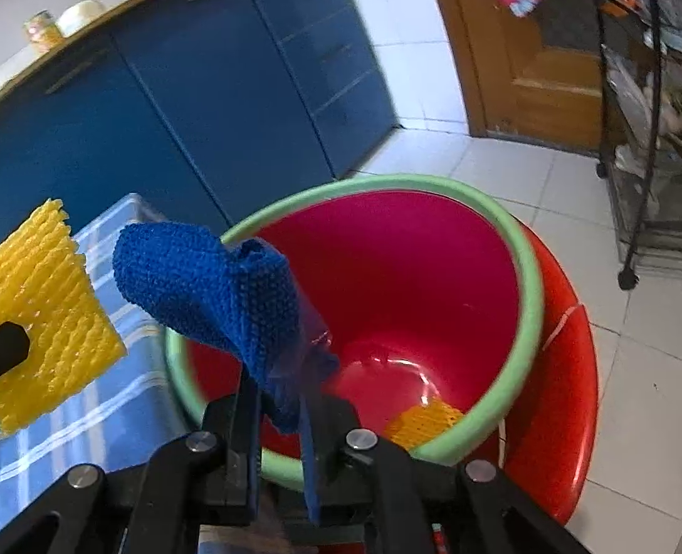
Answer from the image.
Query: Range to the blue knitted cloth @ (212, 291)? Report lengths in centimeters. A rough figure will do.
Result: The camera depth at the blue knitted cloth @ (212, 291) is 9 cm.
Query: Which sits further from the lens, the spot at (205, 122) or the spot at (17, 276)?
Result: Of the spot at (17, 276) and the spot at (205, 122), the one farther from the camera is the spot at (205, 122).
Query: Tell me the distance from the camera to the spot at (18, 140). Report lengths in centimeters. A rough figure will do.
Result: The camera depth at the spot at (18, 140) is 49 cm.
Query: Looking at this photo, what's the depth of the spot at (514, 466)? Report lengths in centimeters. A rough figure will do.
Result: The spot at (514, 466) lies at roughly 26 cm from the camera.
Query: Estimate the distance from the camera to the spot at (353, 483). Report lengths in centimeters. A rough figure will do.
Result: The camera sees the spot at (353, 483) at a depth of 7 cm.
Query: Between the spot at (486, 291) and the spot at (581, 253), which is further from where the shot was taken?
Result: Comparing how far the spot at (581, 253) and the spot at (486, 291) are from the camera, the farther is the spot at (581, 253).
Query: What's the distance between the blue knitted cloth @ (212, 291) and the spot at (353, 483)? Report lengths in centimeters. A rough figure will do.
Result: The spot at (353, 483) lies at a distance from the blue knitted cloth @ (212, 291) of about 5 cm.
